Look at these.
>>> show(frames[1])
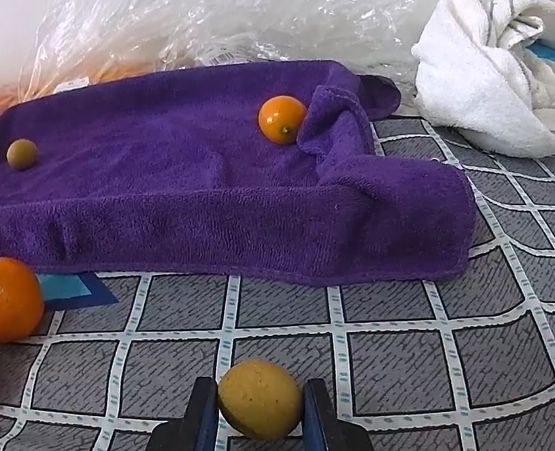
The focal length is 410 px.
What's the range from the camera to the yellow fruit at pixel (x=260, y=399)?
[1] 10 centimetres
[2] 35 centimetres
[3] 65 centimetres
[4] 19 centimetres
1

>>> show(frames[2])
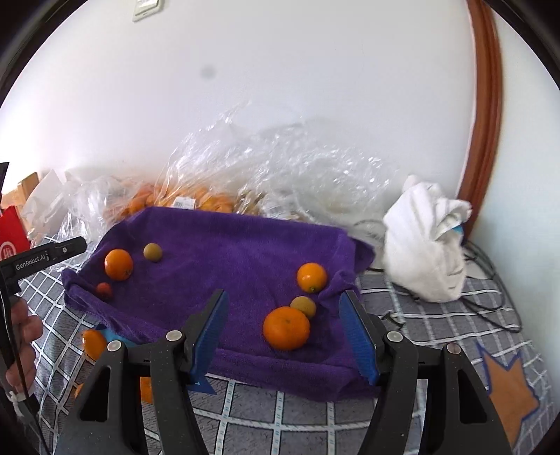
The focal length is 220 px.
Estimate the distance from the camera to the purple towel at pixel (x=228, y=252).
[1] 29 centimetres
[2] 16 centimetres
1

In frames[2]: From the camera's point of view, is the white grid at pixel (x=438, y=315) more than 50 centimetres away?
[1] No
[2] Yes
1

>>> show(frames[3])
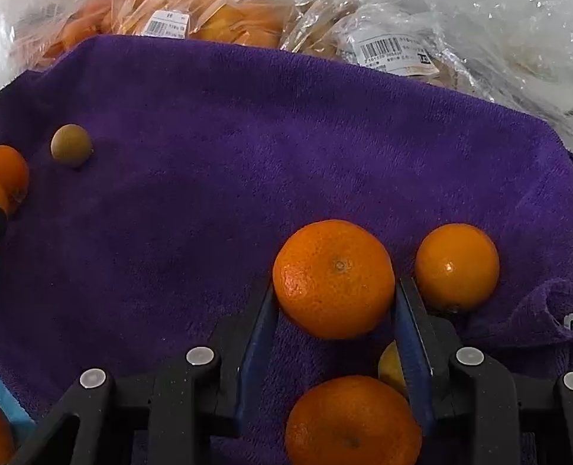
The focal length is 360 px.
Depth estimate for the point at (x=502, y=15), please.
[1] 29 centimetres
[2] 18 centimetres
2

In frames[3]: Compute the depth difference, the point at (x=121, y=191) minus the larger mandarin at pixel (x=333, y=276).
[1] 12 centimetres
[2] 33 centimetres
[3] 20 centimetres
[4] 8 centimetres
4

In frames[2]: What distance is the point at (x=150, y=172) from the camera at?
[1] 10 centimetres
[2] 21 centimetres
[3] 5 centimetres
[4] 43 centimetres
4

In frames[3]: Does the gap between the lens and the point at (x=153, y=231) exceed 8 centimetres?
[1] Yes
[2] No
1

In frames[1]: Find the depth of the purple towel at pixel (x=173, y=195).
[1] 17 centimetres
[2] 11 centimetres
1

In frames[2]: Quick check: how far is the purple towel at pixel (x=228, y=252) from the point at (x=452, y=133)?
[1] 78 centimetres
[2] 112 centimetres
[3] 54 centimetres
3

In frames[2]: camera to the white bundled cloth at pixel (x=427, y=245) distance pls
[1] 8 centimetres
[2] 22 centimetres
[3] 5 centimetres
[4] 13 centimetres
2

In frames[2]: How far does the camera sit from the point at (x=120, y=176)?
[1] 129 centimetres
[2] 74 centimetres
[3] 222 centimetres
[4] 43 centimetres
4

